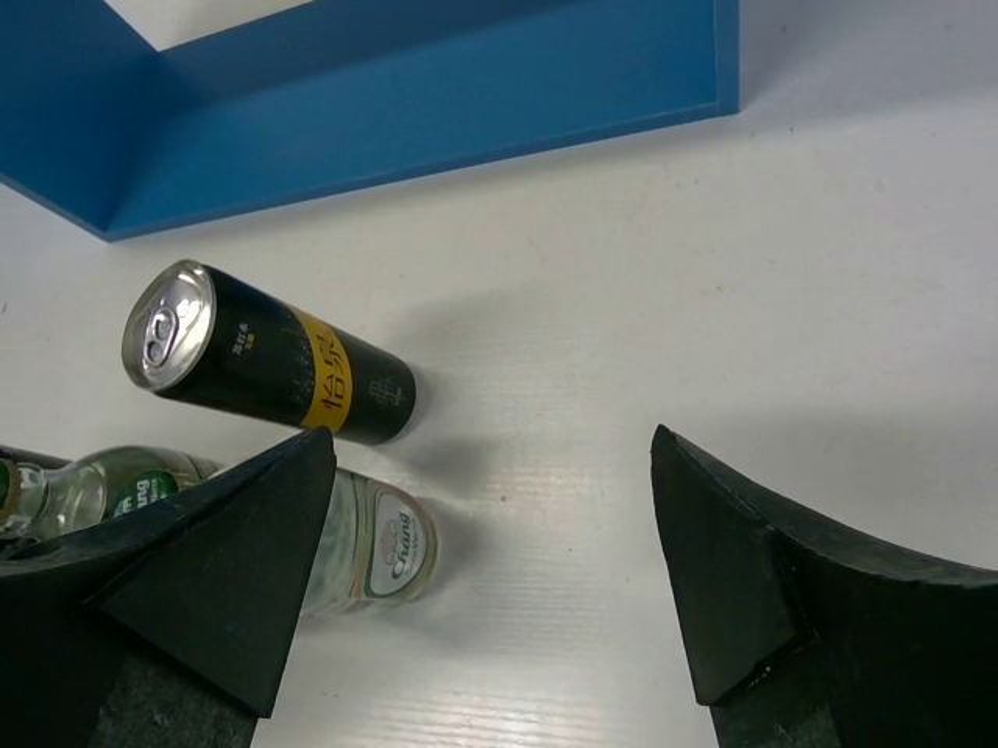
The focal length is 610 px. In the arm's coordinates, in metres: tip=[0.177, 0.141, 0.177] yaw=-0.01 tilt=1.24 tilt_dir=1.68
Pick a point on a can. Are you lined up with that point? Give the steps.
Can: at (209, 342)
Where the gripper would land if lowered vertically: (622, 522)
Gap right in the image ≈ -0.129 m
Gap up in the image ≈ 0.056 m
Image right, in the arm's axes = (cos(yaw), sin(yaw)) = (cos(-0.01), sin(-0.01)) = (1.000, -0.010)
Image up, in the arm's axes = (-sin(yaw), cos(yaw)) = (0.010, 1.000)
Move = gap right * image right + gap up * image up = -0.129 * (1.000, -0.010) + 0.056 * (0.010, 1.000) = (-0.128, 0.057) m
New position = tip + move = (0.177, 0.141) + (-0.128, 0.057) = (0.049, 0.198) m
Length of the move = sqrt((-0.128)^2 + 0.057^2) = 0.140 m
Lined up (within 0.02 m)? 0.140 >= 0.02, so no
